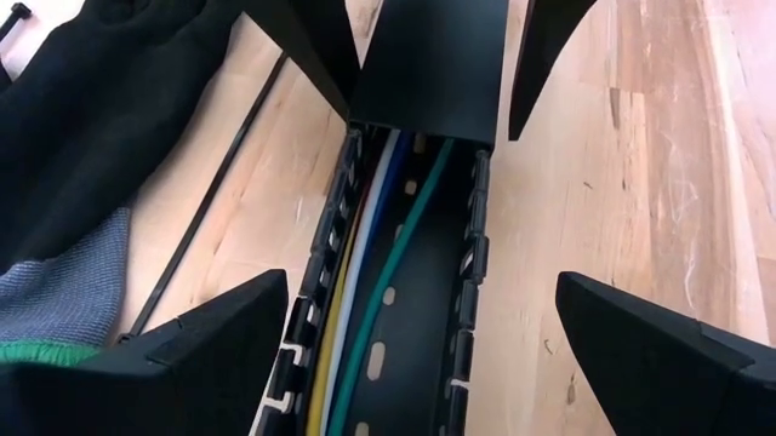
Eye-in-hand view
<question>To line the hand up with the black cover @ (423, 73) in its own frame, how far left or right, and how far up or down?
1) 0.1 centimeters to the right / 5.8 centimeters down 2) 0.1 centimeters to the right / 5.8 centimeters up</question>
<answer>2</answer>
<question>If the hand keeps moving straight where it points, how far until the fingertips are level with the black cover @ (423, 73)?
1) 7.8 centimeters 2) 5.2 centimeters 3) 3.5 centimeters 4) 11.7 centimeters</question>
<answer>2</answer>
